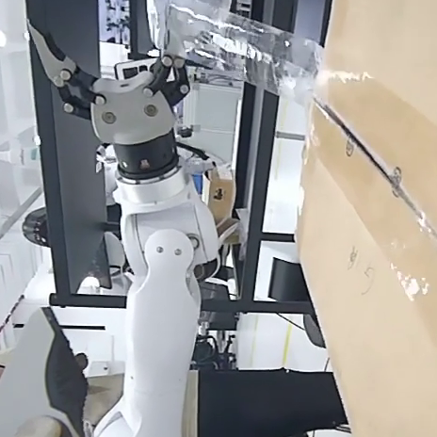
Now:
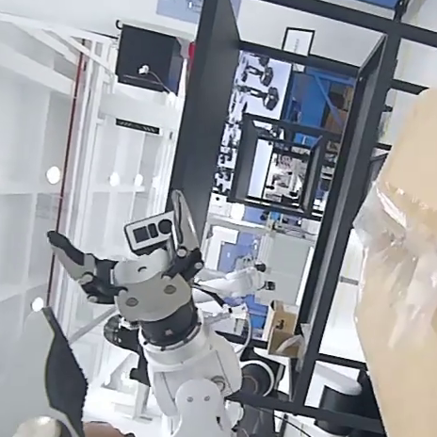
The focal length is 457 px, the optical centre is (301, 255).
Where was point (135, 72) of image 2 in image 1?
out of view
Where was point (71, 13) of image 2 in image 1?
out of view
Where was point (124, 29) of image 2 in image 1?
out of view
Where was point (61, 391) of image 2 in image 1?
on the gripper
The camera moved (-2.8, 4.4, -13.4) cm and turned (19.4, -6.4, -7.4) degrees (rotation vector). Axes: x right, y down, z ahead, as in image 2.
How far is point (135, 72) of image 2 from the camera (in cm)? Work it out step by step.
Match in image 1: out of view, so can't triangulate
Depth ≈ 386.8 cm
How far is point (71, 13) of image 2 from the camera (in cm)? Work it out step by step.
Match in image 1: out of view, so can't triangulate
Depth ≈ 361.3 cm
